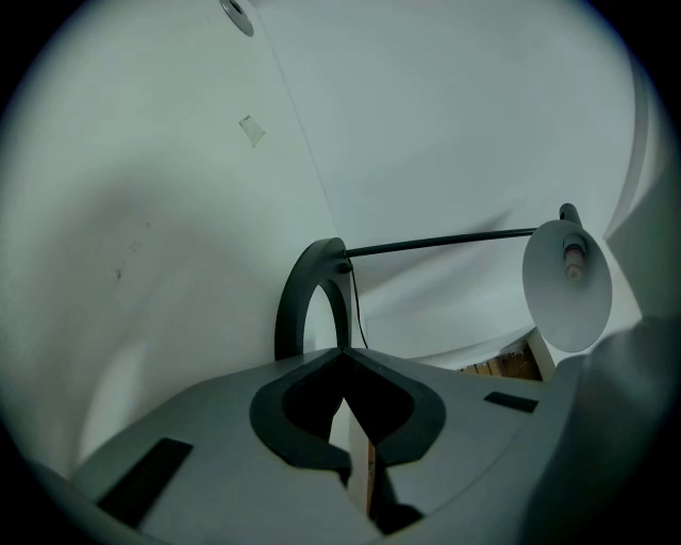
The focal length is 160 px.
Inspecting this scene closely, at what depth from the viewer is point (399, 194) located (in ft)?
0.825

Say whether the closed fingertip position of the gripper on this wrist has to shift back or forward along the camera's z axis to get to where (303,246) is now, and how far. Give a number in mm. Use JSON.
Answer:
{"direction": "forward", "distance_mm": 42}

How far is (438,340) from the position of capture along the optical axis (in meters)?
0.388

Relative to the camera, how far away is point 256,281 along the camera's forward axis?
0.084m

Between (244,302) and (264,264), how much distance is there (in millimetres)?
28

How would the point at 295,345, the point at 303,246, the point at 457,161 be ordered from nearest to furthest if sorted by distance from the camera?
the point at 295,345 < the point at 303,246 < the point at 457,161

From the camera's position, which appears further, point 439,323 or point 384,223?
point 439,323

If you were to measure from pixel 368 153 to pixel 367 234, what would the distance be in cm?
14.5

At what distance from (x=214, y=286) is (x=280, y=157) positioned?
0.130 m

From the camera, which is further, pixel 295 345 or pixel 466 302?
pixel 466 302

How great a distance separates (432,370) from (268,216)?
0.133 metres

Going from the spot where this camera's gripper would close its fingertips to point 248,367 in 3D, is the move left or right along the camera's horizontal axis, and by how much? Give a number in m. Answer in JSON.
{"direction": "left", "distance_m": 0.052}

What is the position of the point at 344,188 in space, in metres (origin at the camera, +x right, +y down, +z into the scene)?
(0.009, -0.137, 0.253)

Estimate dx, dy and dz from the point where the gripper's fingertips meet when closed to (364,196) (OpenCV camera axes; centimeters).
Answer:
(3.5, -18.0, 14.9)

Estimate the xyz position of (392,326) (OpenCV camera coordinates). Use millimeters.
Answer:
(160, 170, 456)

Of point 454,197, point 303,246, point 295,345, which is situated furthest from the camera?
point 454,197

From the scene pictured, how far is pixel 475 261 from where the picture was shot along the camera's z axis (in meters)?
0.330

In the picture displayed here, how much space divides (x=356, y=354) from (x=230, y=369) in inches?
2.68

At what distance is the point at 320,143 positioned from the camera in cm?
20.5

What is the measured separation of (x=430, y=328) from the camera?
417 mm

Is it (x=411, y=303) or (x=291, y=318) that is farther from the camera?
(x=411, y=303)

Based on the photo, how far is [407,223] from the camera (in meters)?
0.285

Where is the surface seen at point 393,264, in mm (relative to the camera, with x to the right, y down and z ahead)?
(122, -13, 350)

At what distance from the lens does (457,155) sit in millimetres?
195

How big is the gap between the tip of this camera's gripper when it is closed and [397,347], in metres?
0.374

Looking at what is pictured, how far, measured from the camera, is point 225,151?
0.216 feet

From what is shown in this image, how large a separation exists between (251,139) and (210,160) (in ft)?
0.158
